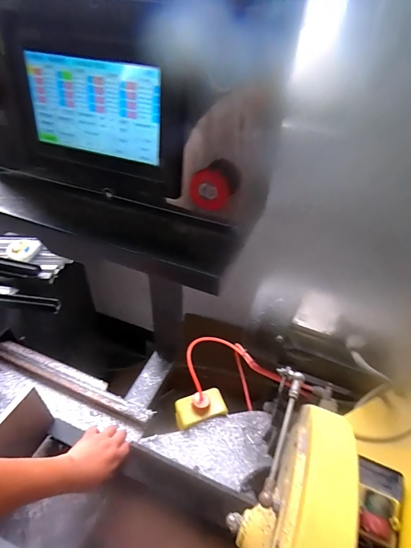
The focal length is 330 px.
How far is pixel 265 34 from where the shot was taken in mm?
307

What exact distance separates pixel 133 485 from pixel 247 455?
0.702 feet

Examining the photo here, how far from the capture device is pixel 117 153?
14.07 inches

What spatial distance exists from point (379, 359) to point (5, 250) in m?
0.882

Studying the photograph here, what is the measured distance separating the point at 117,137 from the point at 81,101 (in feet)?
0.170

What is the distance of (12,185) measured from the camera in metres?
0.437

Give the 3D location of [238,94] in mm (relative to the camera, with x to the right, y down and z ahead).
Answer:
(36, -197, 358)

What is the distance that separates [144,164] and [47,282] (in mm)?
585

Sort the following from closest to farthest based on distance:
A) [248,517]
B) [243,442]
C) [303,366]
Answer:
[248,517] < [303,366] < [243,442]

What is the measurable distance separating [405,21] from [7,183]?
35.96 inches

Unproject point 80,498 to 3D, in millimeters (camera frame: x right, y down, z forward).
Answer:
(-231, 413, 603)

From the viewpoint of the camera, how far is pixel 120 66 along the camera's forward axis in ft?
1.024

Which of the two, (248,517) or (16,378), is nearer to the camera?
(248,517)

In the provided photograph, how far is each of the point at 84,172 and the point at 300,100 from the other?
67.5 centimetres

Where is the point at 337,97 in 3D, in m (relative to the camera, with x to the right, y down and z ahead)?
(0.345, -0.463, 0.860)

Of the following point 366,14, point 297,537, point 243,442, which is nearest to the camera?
point 297,537

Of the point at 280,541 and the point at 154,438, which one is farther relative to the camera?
the point at 154,438

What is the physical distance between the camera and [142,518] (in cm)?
56.2

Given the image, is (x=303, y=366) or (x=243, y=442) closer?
(x=303, y=366)

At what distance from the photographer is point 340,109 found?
875mm

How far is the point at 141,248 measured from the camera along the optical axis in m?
0.355

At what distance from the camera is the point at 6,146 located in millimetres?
424

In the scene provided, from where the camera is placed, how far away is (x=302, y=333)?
501 millimetres
